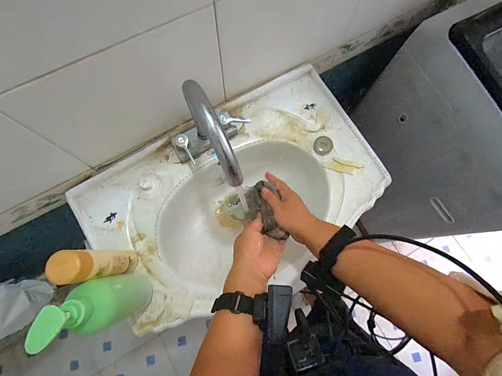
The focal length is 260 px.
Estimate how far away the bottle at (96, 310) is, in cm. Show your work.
Endpoints: (26, 336), (152, 286)
Real size ≈ 22.1 cm
Size in pixels = √((152 − 26)² + (336 − 286)²) = 136 px
Depth = focal length × real size / size in pixels = 260 × 22.1 / 136 = 42.2 cm
